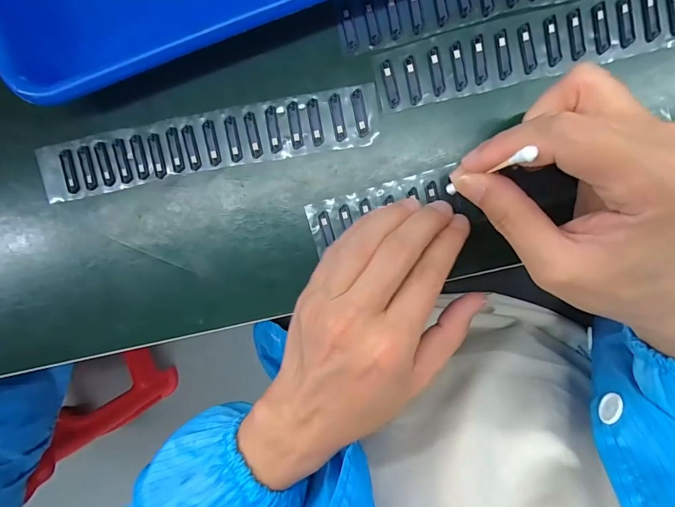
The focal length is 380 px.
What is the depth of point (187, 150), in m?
0.237
